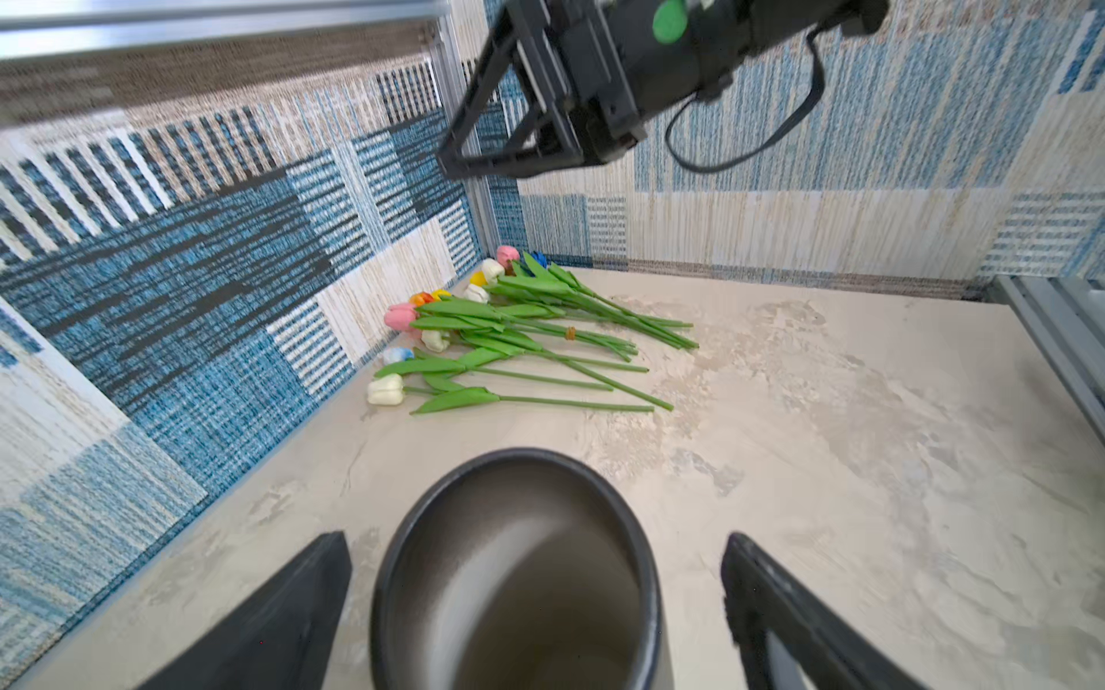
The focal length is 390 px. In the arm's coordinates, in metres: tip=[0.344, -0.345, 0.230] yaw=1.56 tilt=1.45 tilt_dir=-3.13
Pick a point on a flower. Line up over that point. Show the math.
Flower: at (385, 389)
Spot straight below the gripper: below the image
Gap right in the image ≈ -0.202 m
Gap up in the image ≈ 0.297 m
Image right, in the arm's axes = (cos(yaw), sin(yaw)) = (cos(1.56), sin(1.56)) = (0.011, 1.000)
Image up, in the arm's axes = (-sin(yaw), cos(yaw)) = (-1.000, 0.011)
Move = gap right × image right + gap up × image up = -0.202 × (0.011, 1.000) + 0.297 × (-1.000, 0.011) = (-0.299, -0.199) m
New position = tip + move = (0.344, -0.345) + (-0.299, -0.199) = (0.045, -0.544) m
Length of the move = √((-0.299)² + (-0.199)²) = 0.359 m
Lined up before the move (within 0.02 m)? 0.359 ≥ 0.02, so no
